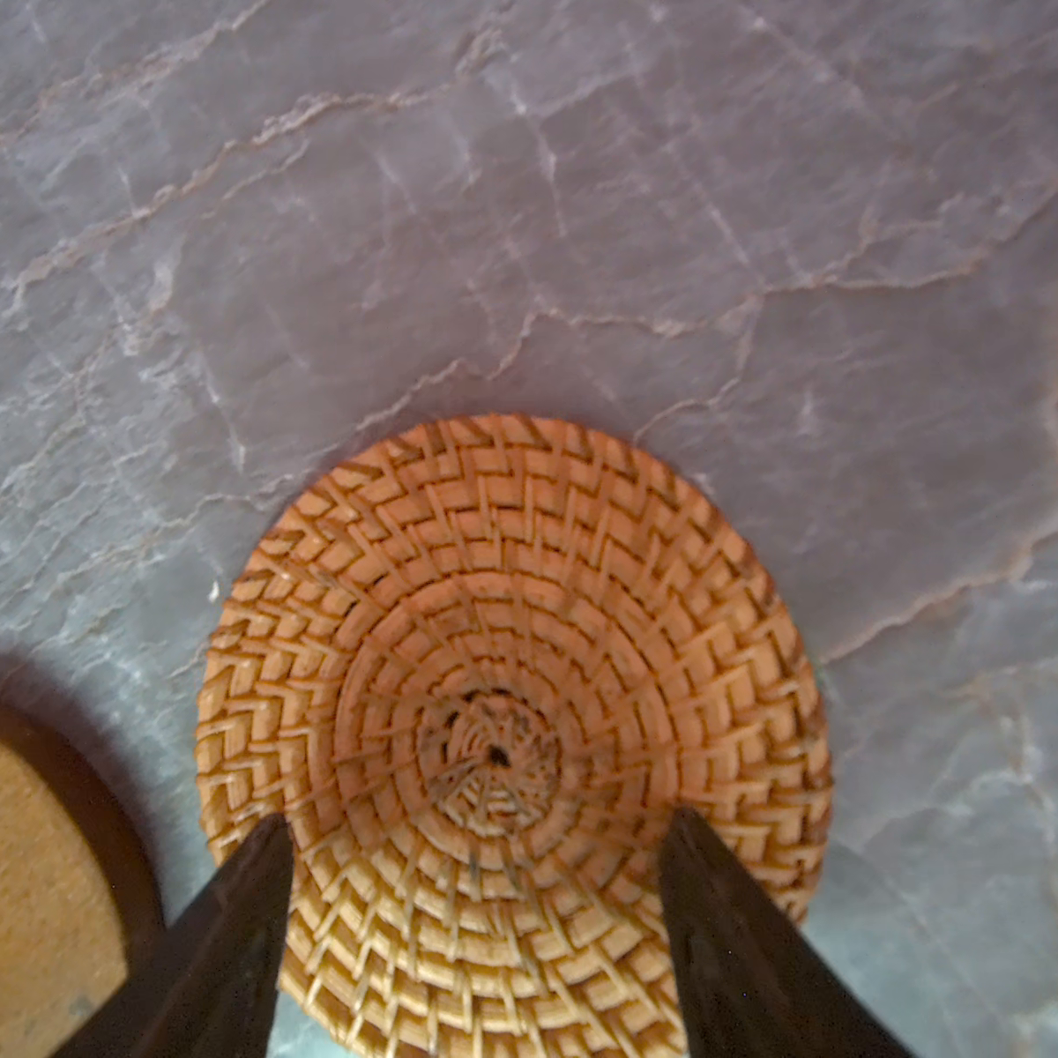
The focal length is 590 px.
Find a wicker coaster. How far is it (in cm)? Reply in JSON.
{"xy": [511, 596], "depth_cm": 10.1}
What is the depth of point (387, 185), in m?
0.114
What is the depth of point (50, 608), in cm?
11.8
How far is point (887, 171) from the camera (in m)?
0.104
